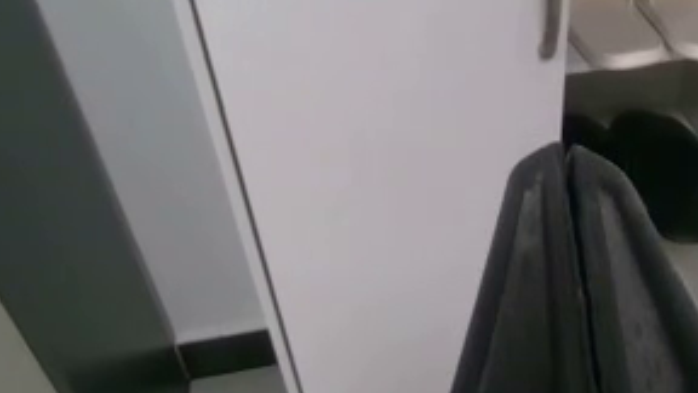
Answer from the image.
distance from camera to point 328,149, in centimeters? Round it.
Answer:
It's roughly 58 cm from the lens.
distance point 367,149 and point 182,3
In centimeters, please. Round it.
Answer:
Roughly 16 cm in a straight line.
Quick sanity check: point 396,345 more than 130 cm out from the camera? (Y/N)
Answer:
N
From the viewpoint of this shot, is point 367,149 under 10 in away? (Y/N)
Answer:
N
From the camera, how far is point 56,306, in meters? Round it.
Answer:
I'd say 0.74 m.
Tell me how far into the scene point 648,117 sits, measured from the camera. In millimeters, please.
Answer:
Roughly 826 mm from the viewpoint.
